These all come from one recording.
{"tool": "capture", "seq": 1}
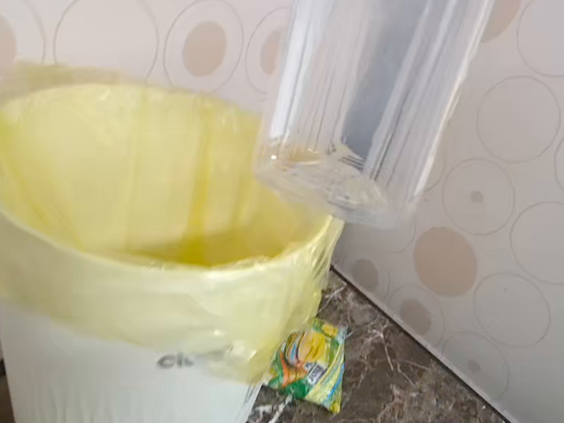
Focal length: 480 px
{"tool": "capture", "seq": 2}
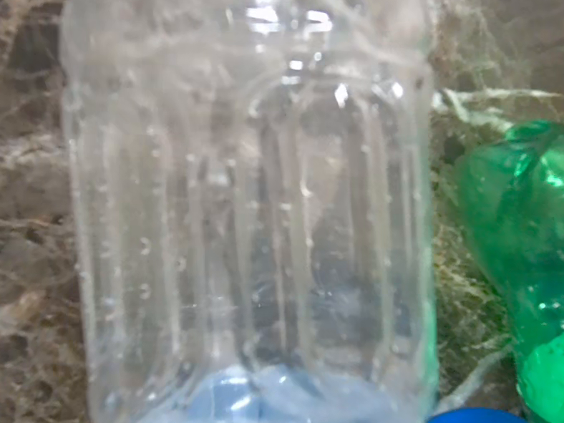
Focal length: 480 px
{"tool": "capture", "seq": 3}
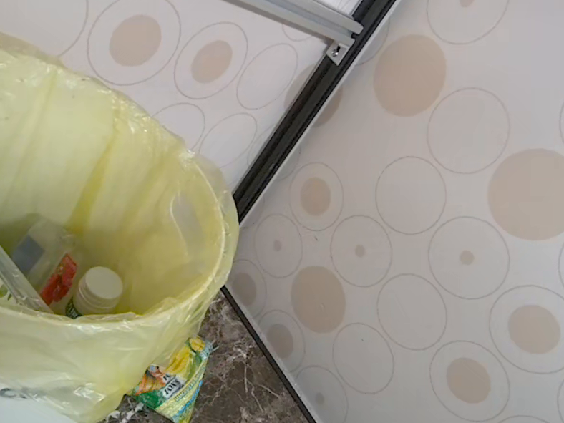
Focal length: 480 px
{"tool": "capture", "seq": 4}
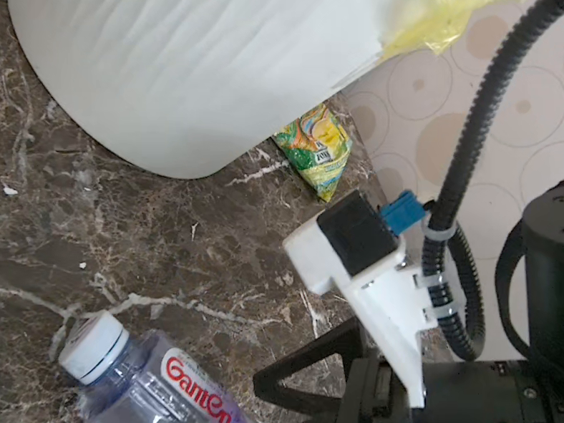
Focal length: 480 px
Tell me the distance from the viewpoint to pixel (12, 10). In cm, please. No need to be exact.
32 centimetres
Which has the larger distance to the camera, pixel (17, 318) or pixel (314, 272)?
Pixel (17, 318)
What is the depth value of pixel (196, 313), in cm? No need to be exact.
34 centimetres
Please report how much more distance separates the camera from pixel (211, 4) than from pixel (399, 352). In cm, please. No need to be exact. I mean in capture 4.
6 centimetres
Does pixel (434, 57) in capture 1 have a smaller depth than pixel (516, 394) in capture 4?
Yes
